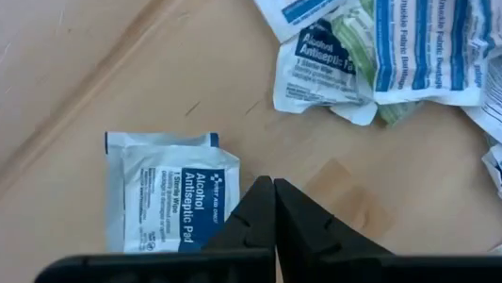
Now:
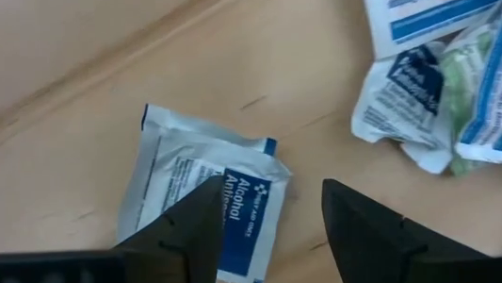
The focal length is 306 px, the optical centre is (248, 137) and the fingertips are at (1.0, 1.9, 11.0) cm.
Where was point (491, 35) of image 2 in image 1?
out of view
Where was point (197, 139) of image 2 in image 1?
[152, 149]
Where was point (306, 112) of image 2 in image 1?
[240, 103]
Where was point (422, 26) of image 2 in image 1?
[314, 4]
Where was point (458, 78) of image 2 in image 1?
[353, 38]
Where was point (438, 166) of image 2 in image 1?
[369, 118]
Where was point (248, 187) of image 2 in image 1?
[205, 179]
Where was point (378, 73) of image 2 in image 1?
[287, 54]
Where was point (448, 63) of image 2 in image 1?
[339, 28]
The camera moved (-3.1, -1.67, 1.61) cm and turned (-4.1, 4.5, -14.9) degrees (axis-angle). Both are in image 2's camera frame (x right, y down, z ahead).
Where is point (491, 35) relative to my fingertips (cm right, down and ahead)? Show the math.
In image 1: out of view, so can't triangulate
Estimated depth ≈ 10.8 cm
Right of the camera ≈ 8.7 cm
Down from the camera ≈ -3.7 cm
From the fingertips = (right, down, depth) - fingertips = (8.7, -3.7, 10.8) - (1.0, 1.9, 11.0) = (7.7, -5.6, -0.2) cm
Is that point where the fingertips would close? no
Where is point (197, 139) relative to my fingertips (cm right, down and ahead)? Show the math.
In image 1: (152, 149)
Lens distortion: small
Corrected for the turn = (152, 149) rotated by (4.1, -4.5, 14.9) degrees = (128, 98)
Shift in x = 128 - 197 = -69 px
Pixels from centre = 128 - 248 = -120 px
Depth = (focal length · move right - pixels from centre · move ahead) / shift = (306 · (-3.1) - (-120) · 1.61) / (-69) = (-948.6 - (-193.2)) / (-69) = -755.4 / (-69) = 10.9 cm
Right of the camera = (x - centre x) · depth / focal length = (197 - 248) · 10.9 / 306 = -1.8 cm
Down from the camera = (y - centre y) · depth / focal length = (139 - 137) · 10.9 / 306 = 0.1 cm
From the fingertips = (right, down, depth) - fingertips = (-1.8, 0.1, 10.9) - (1.0, 1.9, 11.0) = (-2.8, -1.8, -0.1) cm
Is that point where the fingertips would close? maybe
